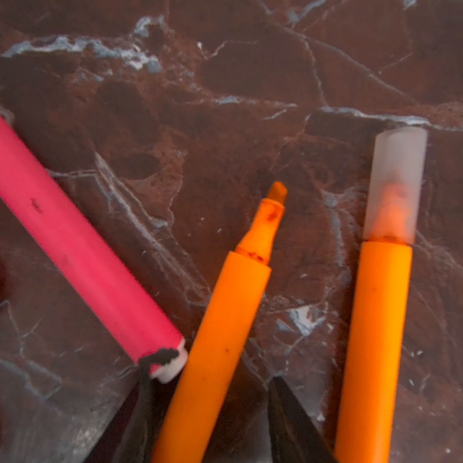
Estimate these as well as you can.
From the camera's view, which side of the translucent pen cap at (398, 163) should I push, left or right, to slide it away from the orange pen at (198, 399)?
A. right
B. left
=> B
To slide the orange pen at (198, 399) until it touches the translucent pen cap at (398, 163), which way, right or left, must the orange pen at (198, 399) be pushed as seen in the image?
A. right
B. left
=> A
